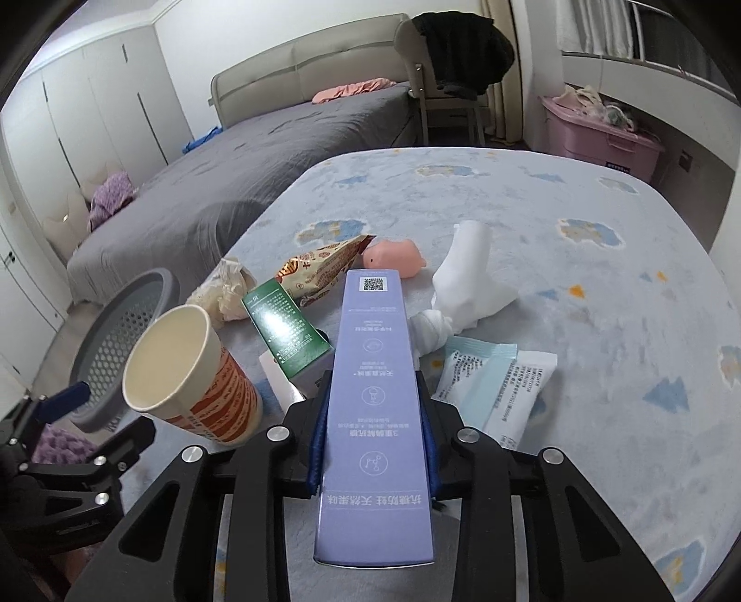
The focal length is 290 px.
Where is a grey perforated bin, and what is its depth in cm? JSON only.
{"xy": [127, 331], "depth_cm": 36.7}
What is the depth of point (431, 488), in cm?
6.5
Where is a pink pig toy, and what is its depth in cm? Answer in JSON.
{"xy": [399, 255], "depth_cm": 22.0}
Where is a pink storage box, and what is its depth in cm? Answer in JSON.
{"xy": [577, 136], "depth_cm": 68.4}
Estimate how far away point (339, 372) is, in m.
0.10
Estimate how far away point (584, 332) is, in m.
0.17
